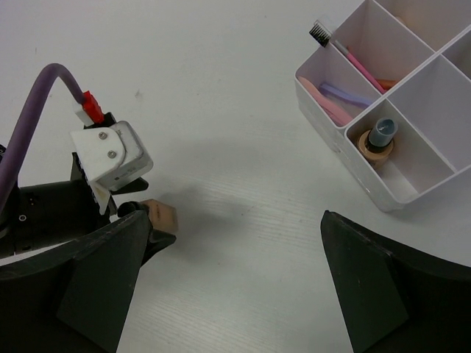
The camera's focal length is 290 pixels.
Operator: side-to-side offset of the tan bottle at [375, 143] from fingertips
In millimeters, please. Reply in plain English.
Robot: Approximately 139 millimetres to the right.
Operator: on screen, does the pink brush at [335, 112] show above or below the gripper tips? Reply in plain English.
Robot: The pink brush at [335, 112] appears above the gripper tips in the photo.
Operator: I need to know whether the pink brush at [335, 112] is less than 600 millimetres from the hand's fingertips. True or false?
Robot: true
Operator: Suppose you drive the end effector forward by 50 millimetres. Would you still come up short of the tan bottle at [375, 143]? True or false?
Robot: true
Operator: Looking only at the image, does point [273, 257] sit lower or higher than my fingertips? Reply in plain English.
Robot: Point [273, 257] is lower in the image.
